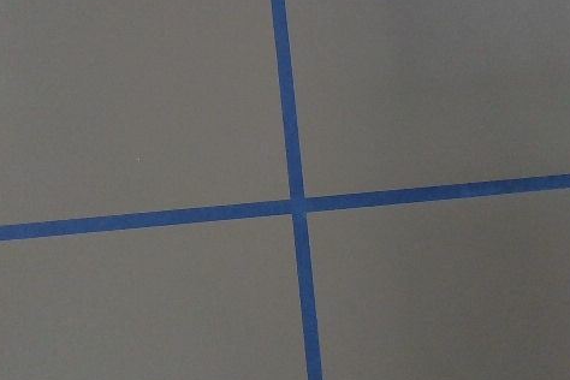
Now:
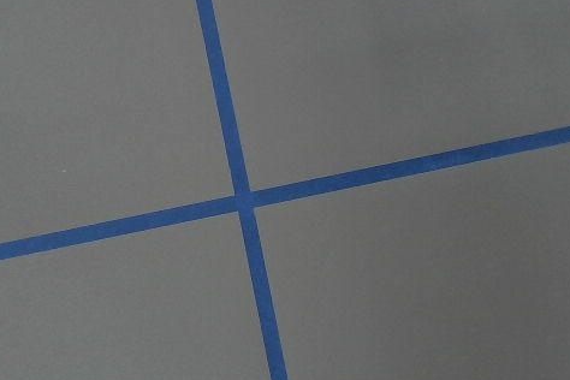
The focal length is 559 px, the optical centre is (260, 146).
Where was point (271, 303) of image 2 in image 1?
[312, 300]
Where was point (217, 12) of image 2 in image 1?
[290, 32]
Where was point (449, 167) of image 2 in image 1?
[483, 196]
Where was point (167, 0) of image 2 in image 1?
[247, 16]
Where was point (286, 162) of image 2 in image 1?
[339, 175]
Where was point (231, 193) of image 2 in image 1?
[287, 196]
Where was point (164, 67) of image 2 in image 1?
[238, 77]
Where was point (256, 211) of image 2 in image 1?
[308, 215]
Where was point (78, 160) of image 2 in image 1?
[152, 152]
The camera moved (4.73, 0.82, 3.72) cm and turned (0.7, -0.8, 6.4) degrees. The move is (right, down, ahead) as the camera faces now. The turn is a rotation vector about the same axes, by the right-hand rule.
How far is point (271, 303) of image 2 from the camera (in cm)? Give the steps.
Match in image 1: (312, 300)
Lens distortion: small
With the camera's turn undone = (312, 300) rotated by (-0.7, 0.8, -6.4) degrees = (337, 300)
Parallax in x = 337 - 271 = 66 px
Pixels from centre = 337 - 260 = 77 px
Depth = (focal length * move right - pixels from centre * move ahead) / parallax = (559 * 4.73 - 77 * 3.72) / 66 = (2644.07 - 286.44) / 66 = 2357.63 / 66 = 35.7 cm
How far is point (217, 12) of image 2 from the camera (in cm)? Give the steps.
Match in image 1: (290, 32)
Lens distortion: small
With the camera's turn undone = (290, 32) rotated by (-0.7, 0.8, -6.4) degrees = (285, 36)
Parallax in x = 285 - 217 = 68 px
Pixels from centre = 285 - 260 = 25 px
Depth = (focal length * move right - pixels from centre * move ahead) / parallax = (559 * 4.73 - 25 * 3.72) / 68 = (2644.07 - 93) / 68 = 2551.07 / 68 = 37.5 cm
